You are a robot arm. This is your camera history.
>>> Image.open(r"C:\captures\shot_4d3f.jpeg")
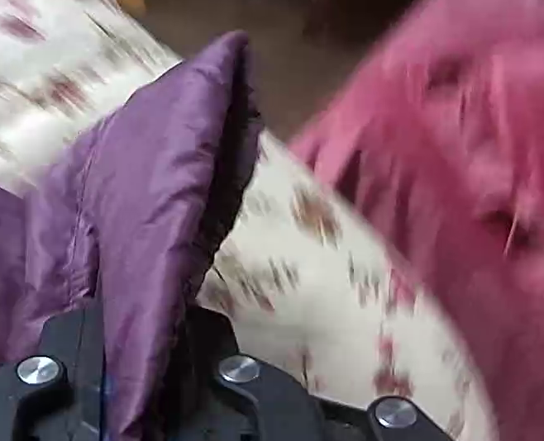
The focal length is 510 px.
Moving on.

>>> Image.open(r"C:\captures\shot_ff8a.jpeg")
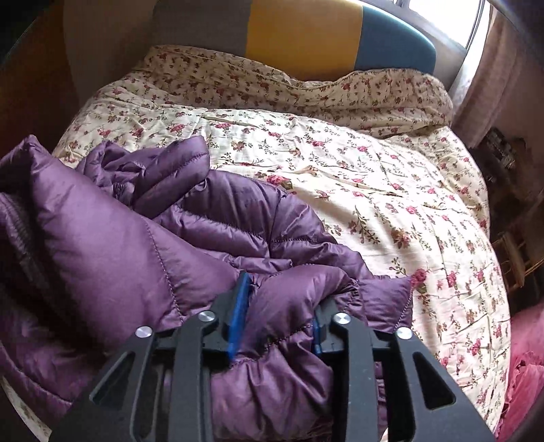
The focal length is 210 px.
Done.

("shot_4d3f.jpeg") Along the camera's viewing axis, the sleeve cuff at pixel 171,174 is 3.6 inches out.
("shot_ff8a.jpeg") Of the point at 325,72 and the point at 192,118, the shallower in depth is the point at 192,118.
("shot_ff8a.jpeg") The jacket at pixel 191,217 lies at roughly 6.4 inches from the camera.
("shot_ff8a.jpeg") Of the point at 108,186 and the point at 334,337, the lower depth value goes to the point at 334,337.
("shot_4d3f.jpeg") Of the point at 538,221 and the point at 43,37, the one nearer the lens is the point at 43,37.
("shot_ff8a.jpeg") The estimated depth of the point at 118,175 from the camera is 7.0 inches.
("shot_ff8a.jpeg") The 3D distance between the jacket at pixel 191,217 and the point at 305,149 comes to 10.8 inches.
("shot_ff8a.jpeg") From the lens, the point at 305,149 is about 14.4 inches away.
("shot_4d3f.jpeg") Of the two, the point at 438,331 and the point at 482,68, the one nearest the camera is the point at 438,331.
